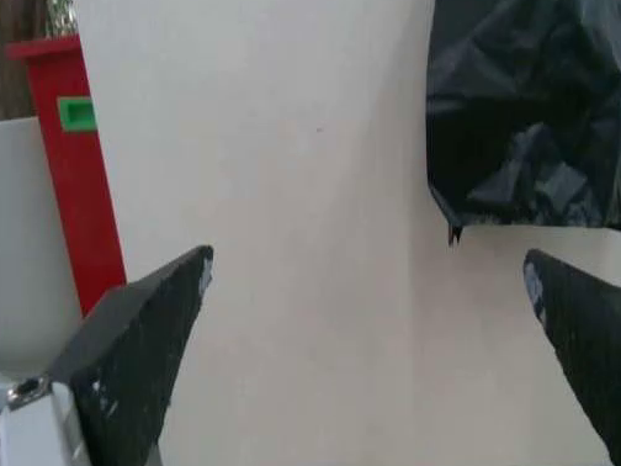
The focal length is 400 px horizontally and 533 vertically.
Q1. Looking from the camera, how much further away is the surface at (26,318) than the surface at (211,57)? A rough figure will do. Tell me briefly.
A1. Close to 29 centimeters.

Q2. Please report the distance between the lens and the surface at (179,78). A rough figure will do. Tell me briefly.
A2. 50 centimeters.

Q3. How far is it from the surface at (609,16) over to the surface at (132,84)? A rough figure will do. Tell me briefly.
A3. Straight line: 50 centimeters.

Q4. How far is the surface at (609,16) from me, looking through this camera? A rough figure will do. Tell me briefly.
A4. Maybe 33 centimeters.

